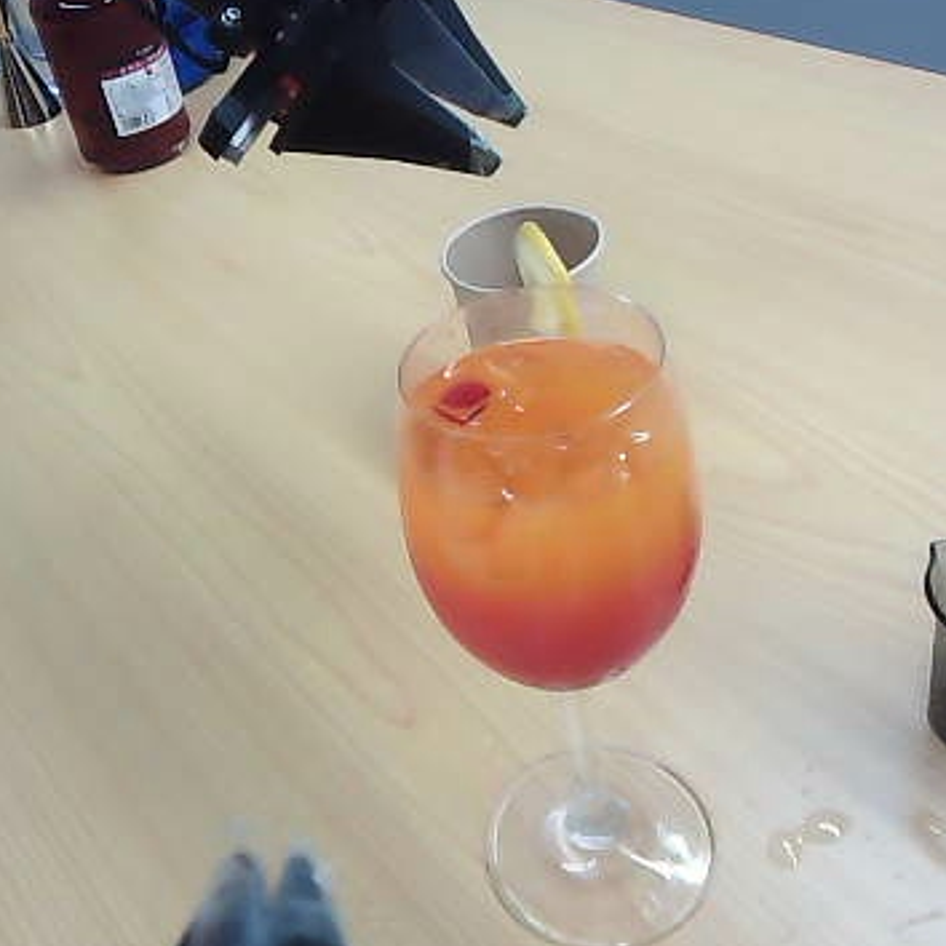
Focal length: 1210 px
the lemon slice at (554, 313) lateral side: right
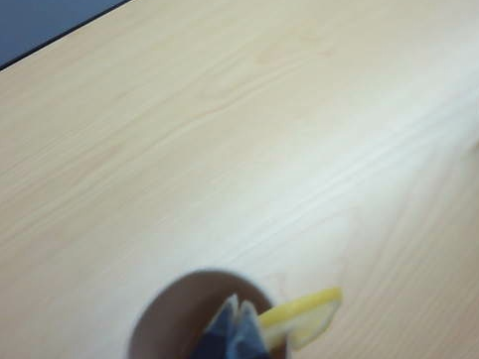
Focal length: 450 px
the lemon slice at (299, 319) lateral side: right
